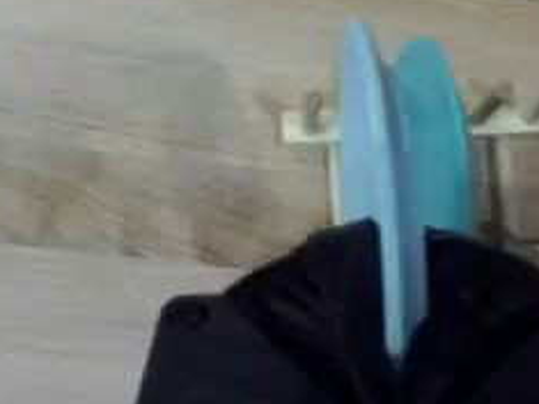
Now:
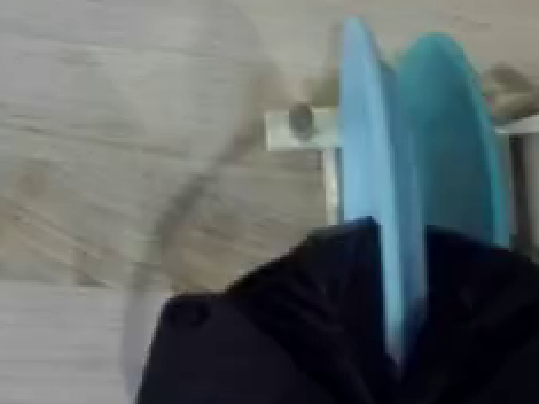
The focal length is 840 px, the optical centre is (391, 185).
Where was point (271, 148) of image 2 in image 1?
[286, 142]
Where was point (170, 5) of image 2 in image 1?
[207, 29]
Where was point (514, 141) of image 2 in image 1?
[487, 140]
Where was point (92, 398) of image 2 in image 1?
[130, 351]
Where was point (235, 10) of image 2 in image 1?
[259, 33]
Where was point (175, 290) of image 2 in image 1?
[203, 261]
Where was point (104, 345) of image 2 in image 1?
[142, 306]
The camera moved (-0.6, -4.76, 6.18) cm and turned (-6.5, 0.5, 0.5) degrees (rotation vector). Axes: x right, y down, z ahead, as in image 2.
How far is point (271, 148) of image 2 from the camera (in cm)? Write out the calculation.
Match in image 1: (286, 142)
Lens distortion: small
With the camera's turn undone = (286, 142) rotated by (6.5, -0.5, -0.5) degrees = (276, 46)
Shift in y = 46 - 148 = -102 px
Pixels from centre = 46 - 185 = -139 px
Depth = (focal length * move down - pixels from centre * move ahead) / shift = (840 * (-4.76) - (-139) * 6.18) / (-102) = (-3998.4 - (-859.02)) / (-102) = -3139.38 / (-102) = 30.8 cm
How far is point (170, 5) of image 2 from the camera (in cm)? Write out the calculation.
Match in image 1: (207, 29)
Lens distortion: small
With the camera's turn undone = (207, 29) rotated by (6.5, -0.5, -0.5) degrees = (192, -71)
Shift in y = -71 - 5 = -76 px
Pixels from centre = -71 - 185 = -256 px
Depth = (focal length * move down - pixels from centre * move ahead) / shift = (840 * (-4.76) - (-256) * 6.18) / (-76) = (-3998.4 - (-1582.08)) / (-76) = -2416.32 / (-76) = 31.8 cm
